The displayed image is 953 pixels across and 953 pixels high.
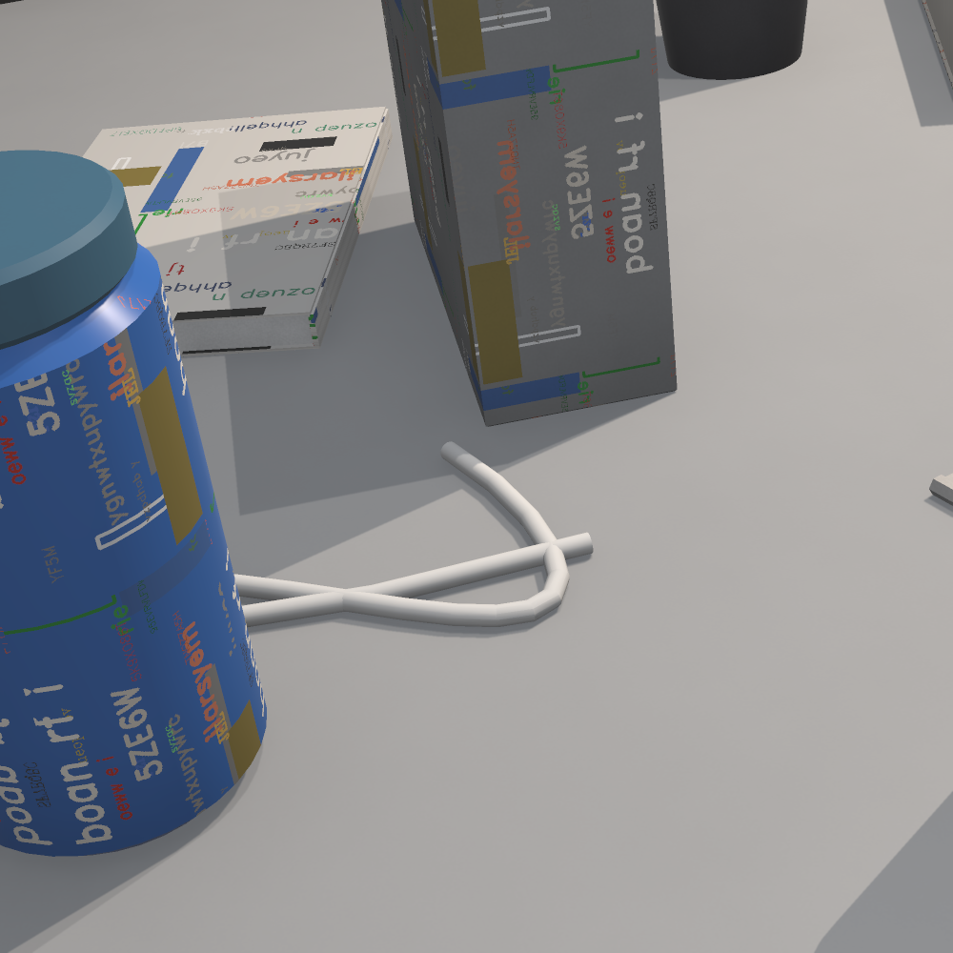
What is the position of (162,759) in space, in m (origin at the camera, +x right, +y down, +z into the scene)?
(-0.068, 0.061, 0.362)

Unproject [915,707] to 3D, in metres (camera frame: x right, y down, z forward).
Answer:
(0.101, 0.053, 0.385)

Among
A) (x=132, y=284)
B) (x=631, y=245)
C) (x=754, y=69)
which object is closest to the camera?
(x=132, y=284)

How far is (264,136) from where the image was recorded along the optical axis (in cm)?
69.8

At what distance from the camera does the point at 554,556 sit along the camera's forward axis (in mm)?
441

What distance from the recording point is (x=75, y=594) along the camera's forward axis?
334 millimetres

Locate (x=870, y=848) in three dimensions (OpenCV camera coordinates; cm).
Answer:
(8.2, 7.8, 35.1)

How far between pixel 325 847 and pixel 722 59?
1.507ft

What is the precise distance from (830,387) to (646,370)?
0.06 m

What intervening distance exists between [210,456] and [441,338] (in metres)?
0.09

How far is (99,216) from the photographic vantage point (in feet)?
1.04

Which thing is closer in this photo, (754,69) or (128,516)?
(128,516)

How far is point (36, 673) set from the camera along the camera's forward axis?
0.34 m

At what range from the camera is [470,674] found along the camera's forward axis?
16.30 inches

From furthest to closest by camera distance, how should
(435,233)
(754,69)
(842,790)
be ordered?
(754,69), (435,233), (842,790)

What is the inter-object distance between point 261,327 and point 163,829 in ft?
0.77

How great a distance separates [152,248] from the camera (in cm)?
61.6

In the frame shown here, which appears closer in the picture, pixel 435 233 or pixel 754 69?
pixel 435 233

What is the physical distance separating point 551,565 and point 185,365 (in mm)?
185

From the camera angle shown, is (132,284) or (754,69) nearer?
(132,284)

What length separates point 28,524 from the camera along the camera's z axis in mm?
322

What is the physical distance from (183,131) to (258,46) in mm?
146

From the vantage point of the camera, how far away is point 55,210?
32.2 cm
